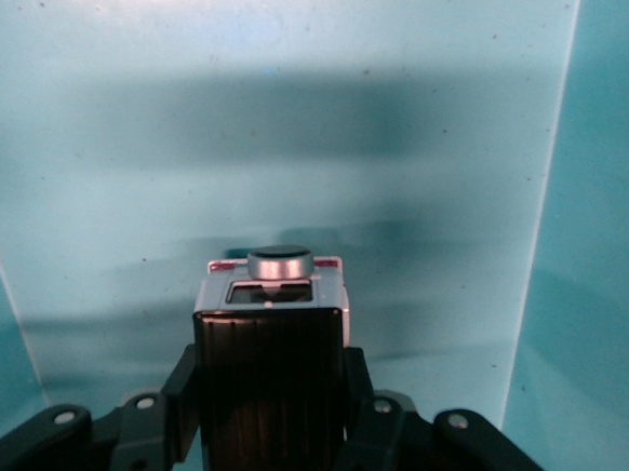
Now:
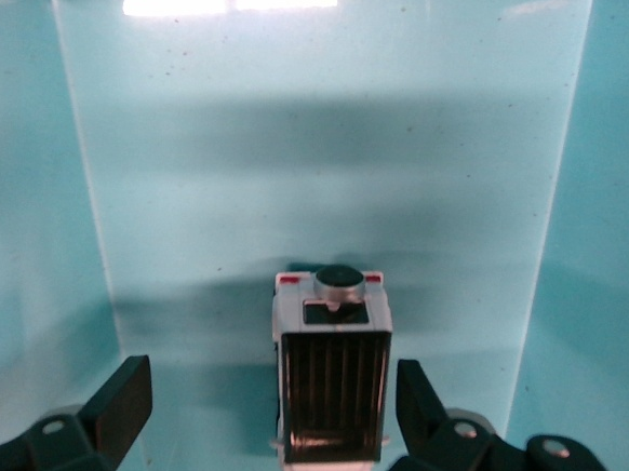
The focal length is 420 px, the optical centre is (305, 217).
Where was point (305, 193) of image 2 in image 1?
[237, 162]
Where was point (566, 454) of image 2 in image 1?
on the gripper
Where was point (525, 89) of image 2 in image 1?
[514, 14]
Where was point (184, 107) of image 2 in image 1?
[68, 53]
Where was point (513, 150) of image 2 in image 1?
[501, 98]
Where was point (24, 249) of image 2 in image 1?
out of view
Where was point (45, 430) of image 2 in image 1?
on the gripper
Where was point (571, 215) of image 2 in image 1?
[574, 178]
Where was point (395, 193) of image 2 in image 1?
[352, 158]
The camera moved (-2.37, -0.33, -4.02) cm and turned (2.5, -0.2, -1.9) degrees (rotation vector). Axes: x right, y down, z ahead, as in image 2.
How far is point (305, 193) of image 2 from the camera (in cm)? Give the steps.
Same point in image 1: (237, 162)
Lens distortion: small
Corrected for the turn = (237, 162) rotated by (-2.5, 0.2, 1.9) degrees = (240, 178)
Disparity in x = 240 - 305 = -65 px
Pixels from centre = 240 - 305 = -65 px
Depth = (focal length * move right - pixels from centre * move ahead) / disparity = (420 * (-2.37) - (-65) * (-4.02)) / (-65) = (-995.4 - 261.3) / (-65) = -1256.7 / (-65) = 19.3 cm
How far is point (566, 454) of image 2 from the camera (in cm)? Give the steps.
Same point in image 1: it moves with the camera, so can't triangulate
Depth by eye ~ 9.3 cm
